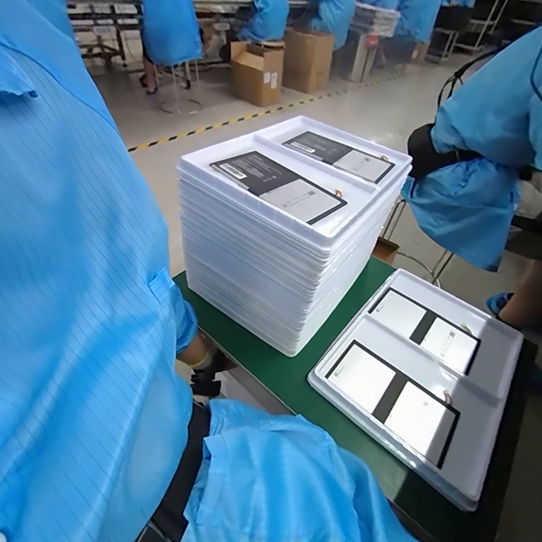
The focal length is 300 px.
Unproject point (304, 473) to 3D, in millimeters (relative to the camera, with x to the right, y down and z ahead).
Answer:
(29, 175, 257)

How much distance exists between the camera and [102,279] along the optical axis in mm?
198

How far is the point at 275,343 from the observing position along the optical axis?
48.0 cm

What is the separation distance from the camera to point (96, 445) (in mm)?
144

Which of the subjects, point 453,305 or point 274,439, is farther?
point 453,305

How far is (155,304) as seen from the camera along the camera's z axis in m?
0.201

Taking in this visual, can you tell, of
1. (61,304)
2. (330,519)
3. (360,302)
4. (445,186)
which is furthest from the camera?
(445,186)

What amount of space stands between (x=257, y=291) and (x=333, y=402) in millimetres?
194

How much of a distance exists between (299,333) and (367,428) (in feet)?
0.515

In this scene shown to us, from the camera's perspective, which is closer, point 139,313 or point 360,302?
point 139,313

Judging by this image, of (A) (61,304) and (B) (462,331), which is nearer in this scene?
(A) (61,304)

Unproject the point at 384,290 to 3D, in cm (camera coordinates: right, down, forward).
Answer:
(22.7, 3.8, 59.5)

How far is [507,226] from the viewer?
2.603ft

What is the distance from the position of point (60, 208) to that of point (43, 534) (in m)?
0.153

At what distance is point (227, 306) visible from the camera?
20.16 inches

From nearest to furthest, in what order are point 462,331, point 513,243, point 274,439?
point 274,439
point 462,331
point 513,243

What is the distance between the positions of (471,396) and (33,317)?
539mm

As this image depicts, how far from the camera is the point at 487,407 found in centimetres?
43.5

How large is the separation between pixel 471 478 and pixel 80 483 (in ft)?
1.417

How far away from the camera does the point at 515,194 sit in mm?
798

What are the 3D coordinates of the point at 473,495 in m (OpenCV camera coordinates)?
(0.237, 0.262, 0.348)

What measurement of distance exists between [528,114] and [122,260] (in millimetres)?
807

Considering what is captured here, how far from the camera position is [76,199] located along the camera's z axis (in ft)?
0.593
